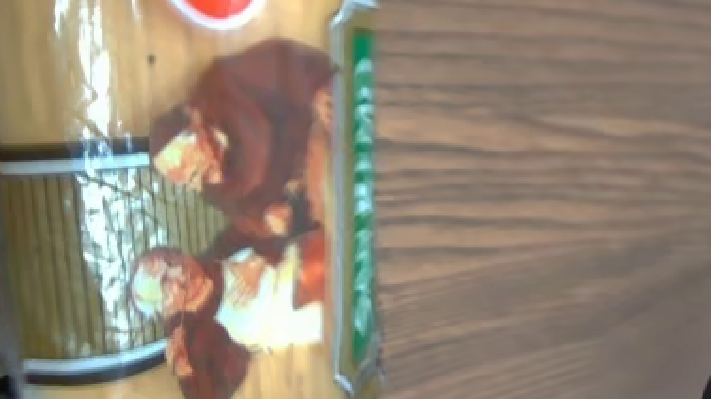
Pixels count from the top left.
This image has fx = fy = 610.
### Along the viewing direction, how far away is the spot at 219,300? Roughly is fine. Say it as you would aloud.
nine centimetres

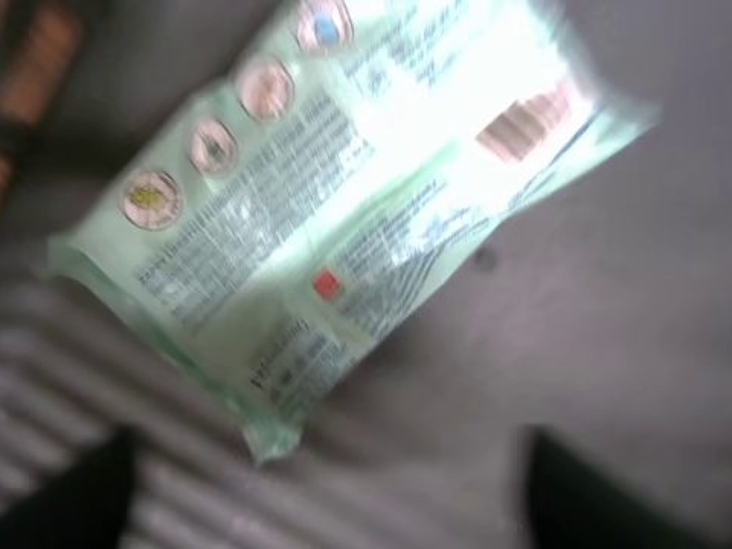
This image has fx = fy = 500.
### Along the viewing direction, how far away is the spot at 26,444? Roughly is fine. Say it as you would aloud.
fourteen centimetres

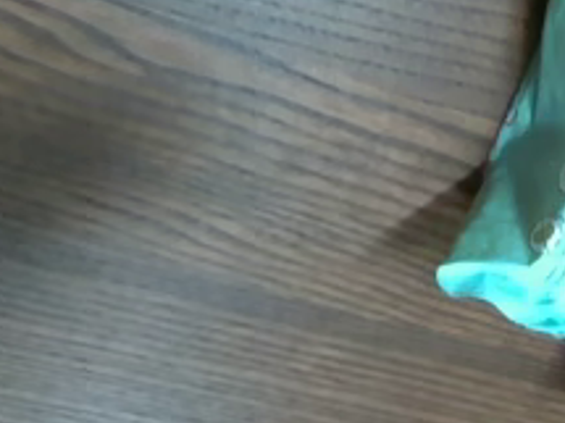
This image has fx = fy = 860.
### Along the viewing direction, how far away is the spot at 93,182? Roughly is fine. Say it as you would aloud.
twenty-five centimetres

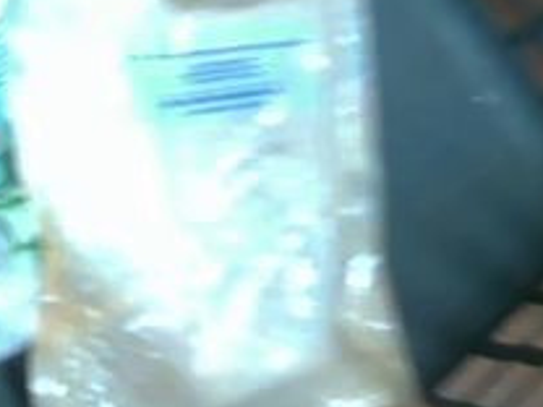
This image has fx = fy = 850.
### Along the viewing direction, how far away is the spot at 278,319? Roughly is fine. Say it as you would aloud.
thirty-two centimetres

